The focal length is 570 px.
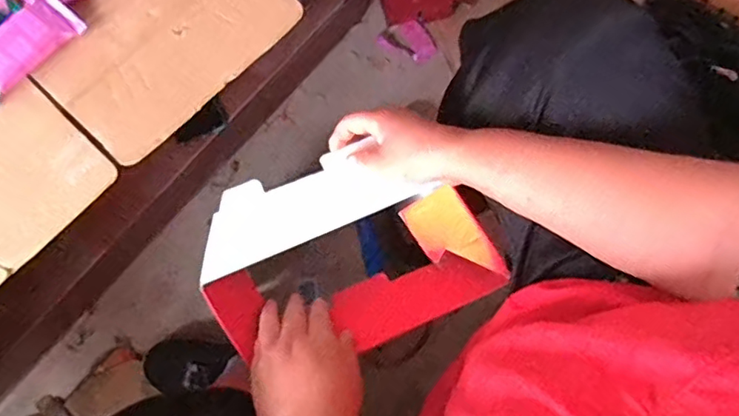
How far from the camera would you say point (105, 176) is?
1.592 feet

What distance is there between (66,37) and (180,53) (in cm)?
9.0

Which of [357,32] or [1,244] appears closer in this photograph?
[1,244]

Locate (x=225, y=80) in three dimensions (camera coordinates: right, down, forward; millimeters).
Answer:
(-132, -117, 524)

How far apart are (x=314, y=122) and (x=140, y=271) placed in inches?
14.80

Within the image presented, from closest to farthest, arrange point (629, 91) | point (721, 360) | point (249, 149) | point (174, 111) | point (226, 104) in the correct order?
1. point (721, 360)
2. point (629, 91)
3. point (174, 111)
4. point (226, 104)
5. point (249, 149)

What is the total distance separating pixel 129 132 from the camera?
0.493 meters

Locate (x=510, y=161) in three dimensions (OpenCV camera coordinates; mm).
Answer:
(113, -37, 458)

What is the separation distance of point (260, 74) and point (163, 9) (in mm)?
357

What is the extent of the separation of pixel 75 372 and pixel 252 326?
0.495 metres

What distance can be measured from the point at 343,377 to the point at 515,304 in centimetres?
16.6

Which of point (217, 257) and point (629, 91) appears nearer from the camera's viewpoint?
point (629, 91)

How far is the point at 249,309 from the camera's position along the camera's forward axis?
1.786ft

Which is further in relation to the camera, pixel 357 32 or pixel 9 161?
pixel 357 32

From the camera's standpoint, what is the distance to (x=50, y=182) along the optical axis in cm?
47.7

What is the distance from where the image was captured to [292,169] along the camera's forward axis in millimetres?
973

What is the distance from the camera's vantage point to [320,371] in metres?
0.476

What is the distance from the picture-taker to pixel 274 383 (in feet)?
1.546

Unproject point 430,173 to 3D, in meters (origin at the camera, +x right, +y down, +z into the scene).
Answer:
(0.053, -0.030, 0.493)

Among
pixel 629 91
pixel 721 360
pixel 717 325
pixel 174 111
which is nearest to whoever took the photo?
pixel 721 360

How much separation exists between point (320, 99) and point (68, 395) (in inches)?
24.10

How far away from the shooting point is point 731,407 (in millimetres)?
249

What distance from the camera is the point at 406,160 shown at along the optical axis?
1.633ft
